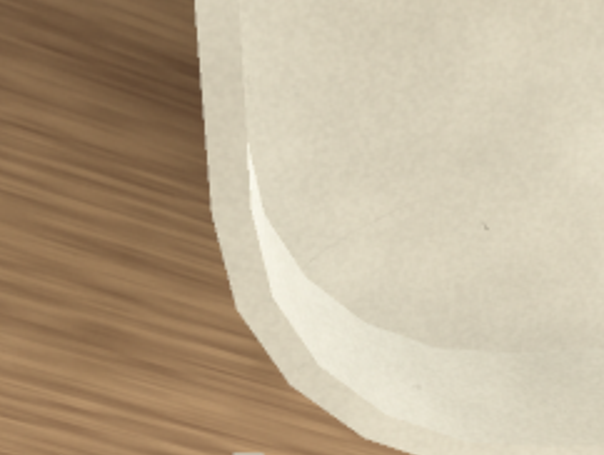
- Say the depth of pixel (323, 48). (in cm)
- Roughly 12.0 centimeters from the viewpoint.
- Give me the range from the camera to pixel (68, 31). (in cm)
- It's roughly 12.0 centimeters from the lens.
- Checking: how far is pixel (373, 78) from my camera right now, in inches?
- It's roughly 4.8 inches from the lens.
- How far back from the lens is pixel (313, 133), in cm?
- That's 12.5 centimeters.
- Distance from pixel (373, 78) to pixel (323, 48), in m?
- About 0.007 meters apart.
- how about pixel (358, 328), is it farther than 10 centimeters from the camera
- yes
